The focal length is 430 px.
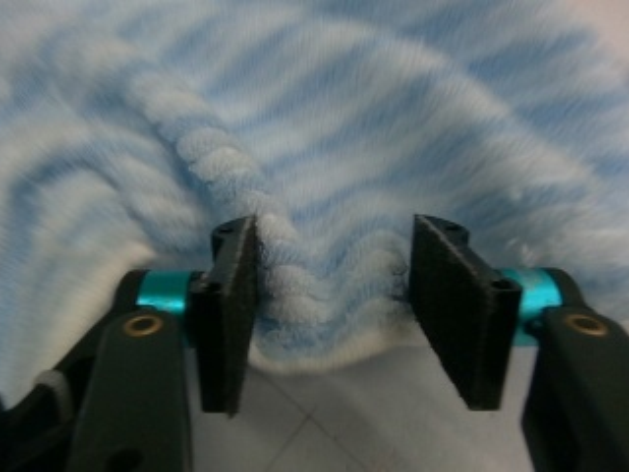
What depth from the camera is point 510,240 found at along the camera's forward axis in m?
0.103

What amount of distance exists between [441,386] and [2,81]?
0.488ft

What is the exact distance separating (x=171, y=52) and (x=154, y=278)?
87mm

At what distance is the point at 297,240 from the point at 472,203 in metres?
0.045

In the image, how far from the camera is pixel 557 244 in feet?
0.324

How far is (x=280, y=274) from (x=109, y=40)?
0.096 meters

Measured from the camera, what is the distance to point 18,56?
0.123m

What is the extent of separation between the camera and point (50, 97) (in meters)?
0.119

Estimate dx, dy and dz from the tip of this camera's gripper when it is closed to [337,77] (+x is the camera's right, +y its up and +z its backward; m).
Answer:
(0.004, 0.055, -0.013)

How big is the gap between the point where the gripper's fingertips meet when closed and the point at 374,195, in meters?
0.023

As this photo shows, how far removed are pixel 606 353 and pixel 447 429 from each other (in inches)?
1.82

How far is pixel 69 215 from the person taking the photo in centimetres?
10.4

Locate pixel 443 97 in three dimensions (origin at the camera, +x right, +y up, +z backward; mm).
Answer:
(34, 37, -115)

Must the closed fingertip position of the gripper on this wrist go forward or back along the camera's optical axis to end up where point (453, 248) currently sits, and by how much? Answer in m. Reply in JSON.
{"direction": "back", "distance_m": 0.031}

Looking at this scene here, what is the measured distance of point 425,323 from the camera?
9.0 cm

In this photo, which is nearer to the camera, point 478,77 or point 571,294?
point 571,294

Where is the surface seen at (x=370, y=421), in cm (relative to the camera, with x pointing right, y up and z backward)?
(1.3, -4.3, -9.9)

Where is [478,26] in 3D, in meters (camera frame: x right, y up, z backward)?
(0.048, 0.061, -0.127)

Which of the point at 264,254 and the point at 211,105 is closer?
the point at 264,254

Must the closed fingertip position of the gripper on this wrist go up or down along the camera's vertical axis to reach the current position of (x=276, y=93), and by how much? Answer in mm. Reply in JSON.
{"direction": "up", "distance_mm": 51}

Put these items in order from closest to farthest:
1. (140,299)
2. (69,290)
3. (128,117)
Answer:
(140,299), (69,290), (128,117)

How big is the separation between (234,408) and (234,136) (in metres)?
0.072

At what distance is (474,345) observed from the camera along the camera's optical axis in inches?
2.86

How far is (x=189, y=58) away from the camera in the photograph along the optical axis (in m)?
0.131

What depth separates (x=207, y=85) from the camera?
0.128m

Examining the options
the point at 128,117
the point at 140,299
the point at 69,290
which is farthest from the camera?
the point at 128,117
